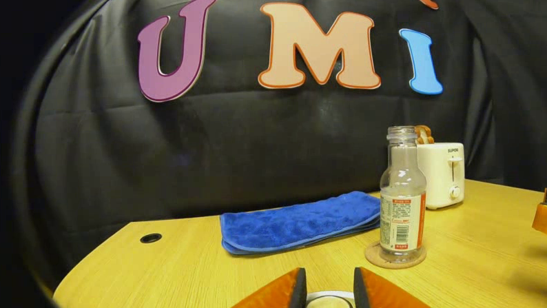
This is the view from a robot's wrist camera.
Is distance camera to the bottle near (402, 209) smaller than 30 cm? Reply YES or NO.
YES
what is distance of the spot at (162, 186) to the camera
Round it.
55 cm
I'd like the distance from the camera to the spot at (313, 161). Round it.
58 cm
